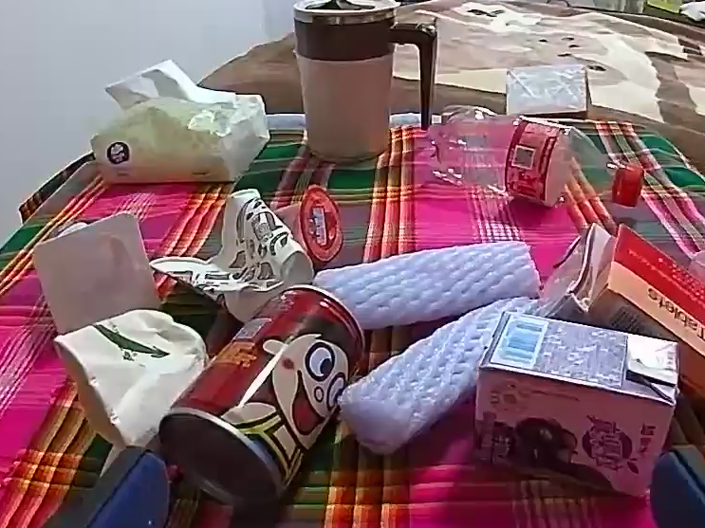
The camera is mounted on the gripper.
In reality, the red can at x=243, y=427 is 4.8cm wide.
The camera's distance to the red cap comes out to 36.8cm.
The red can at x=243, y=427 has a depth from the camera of 18.3cm.
